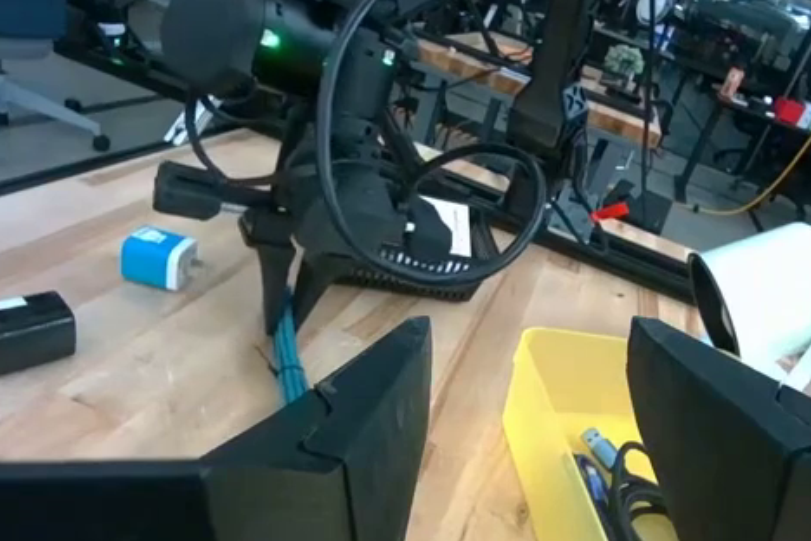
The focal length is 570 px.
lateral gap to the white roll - 24 cm to the right
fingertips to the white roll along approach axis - 30 cm
